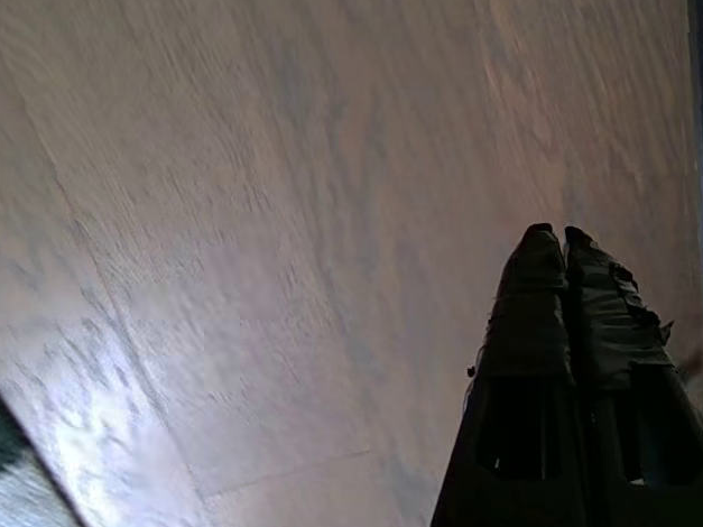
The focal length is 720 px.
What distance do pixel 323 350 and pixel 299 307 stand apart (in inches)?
1.44

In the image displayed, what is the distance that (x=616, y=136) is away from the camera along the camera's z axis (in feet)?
1.527

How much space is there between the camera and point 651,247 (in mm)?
499

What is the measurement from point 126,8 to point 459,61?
7.32 inches

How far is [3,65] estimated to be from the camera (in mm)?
437

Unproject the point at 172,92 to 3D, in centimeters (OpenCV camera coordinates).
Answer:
(-9.9, -9.7, 44.5)

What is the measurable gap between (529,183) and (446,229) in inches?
2.51

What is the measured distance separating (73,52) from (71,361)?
0.194 metres

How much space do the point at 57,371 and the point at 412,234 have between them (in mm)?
244

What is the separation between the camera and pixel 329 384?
0.528 m

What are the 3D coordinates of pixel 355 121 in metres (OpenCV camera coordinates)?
(0.004, -0.087, 0.457)

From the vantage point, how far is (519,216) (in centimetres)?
48.6

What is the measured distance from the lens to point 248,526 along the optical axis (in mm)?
571

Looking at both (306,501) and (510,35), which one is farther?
(306,501)

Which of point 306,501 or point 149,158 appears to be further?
point 306,501

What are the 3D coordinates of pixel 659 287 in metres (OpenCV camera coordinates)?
(0.230, 0.017, 0.513)

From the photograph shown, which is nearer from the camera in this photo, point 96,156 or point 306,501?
point 96,156

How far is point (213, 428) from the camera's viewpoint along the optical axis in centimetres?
53.5

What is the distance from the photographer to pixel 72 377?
510mm

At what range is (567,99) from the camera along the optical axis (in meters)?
0.456

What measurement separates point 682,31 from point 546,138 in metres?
0.111
